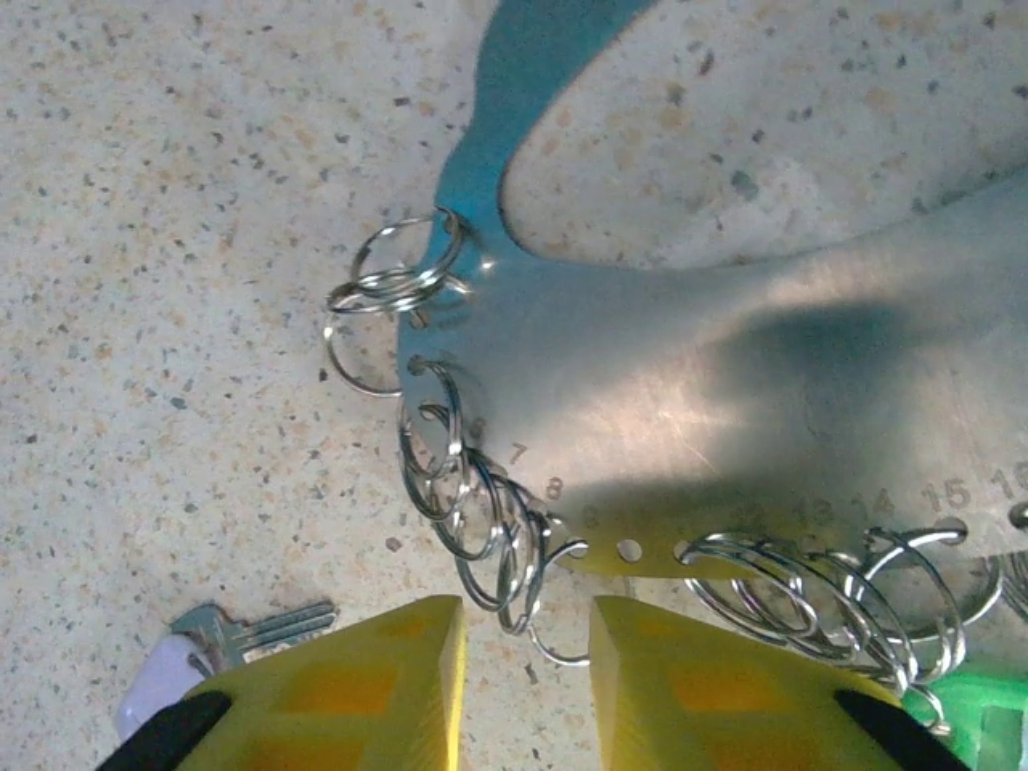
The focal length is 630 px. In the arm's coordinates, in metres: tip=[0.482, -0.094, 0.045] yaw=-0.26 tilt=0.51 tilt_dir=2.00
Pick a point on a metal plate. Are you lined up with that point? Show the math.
Metal plate: pixel (677, 403)
Spot straight below the gripper: (576, 562)
Gap right in the image: about 0.019 m
Gap up in the image: about 0.031 m
Image right, in the arm's axes = (cos(yaw), sin(yaw)) = (cos(-0.26), sin(-0.26)) = (0.966, -0.257)
Image up, in the arm's axes = (-sin(yaw), cos(yaw)) = (0.257, 0.966)
Move = gap right * image right + gap up * image up = 0.019 * (0.966, -0.257) + 0.031 * (0.257, 0.966) = (0.026, 0.025) m
Target = tip + move = (0.482, -0.094) + (0.026, 0.025) = (0.508, -0.069) m
Length of the move = sqrt(0.026^2 + 0.025^2) = 0.036 m
Lined up (within 0.02 m)? 0.036 >= 0.02, so no
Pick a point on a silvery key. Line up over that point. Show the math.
Silvery key: pixel (264, 627)
Spot straight below the gripper: (576, 562)
Gap right in the image: about -0.078 m
Gap up in the image: about -0.025 m
Image right, in the arm's axes = (cos(yaw), sin(yaw)) = (cos(-0.26), sin(-0.26)) = (0.966, -0.257)
Image up, in the arm's axes = (-sin(yaw), cos(yaw)) = (0.257, 0.966)
Move = gap right * image right + gap up * image up = -0.078 * (0.966, -0.257) + (-0.025) * (0.257, 0.966) = (-0.082, -0.004) m
Target = tip + move = (0.482, -0.094) + (-0.082, -0.004) = (0.400, -0.098) m
Length of the move = sqrt((-0.082)^2 + (-0.004)^2) = 0.082 m
Lined up before moving (within 0.02 m)? 0.082 >= 0.02, so no
